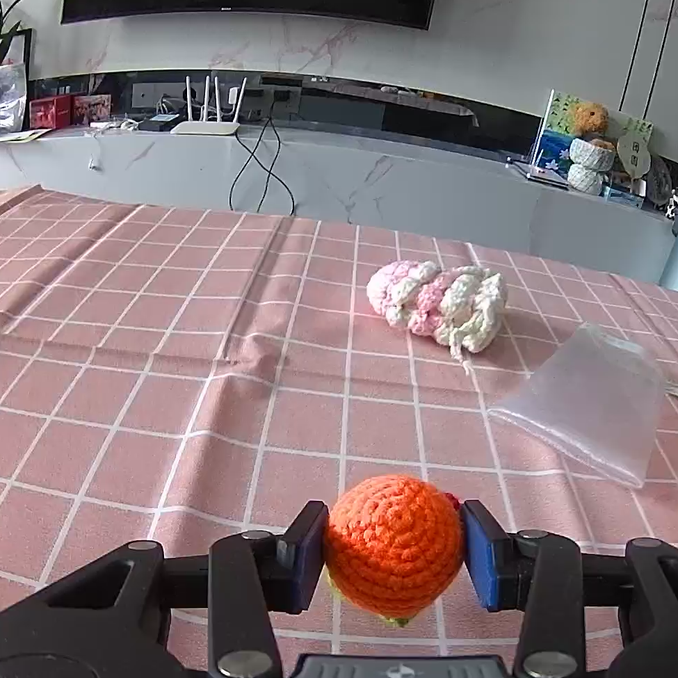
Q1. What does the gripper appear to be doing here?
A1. It seems to be picking up or holding a round crocheted item over a cloth-covered table.

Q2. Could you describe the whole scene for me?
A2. A black gripper holds an orange crocheted ball above a table covered with a pink cloth patterned with white lines. A pink and white knitted piece and a clear plastic bag lie on the cloth. Behind the table is a pale marble-look cabinet with a router, cables and small decorations, below a wall-mounted screen.

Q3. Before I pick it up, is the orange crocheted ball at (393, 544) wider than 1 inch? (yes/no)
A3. yes

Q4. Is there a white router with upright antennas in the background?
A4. Yes, a white router with upright antennas sits on the ledge at the back.

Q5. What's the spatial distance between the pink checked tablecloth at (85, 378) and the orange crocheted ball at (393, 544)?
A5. 8.6 inches

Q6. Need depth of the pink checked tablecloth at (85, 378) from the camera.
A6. 9.9 inches

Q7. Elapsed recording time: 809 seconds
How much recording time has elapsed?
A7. The elapsed recording time is 809 seconds.

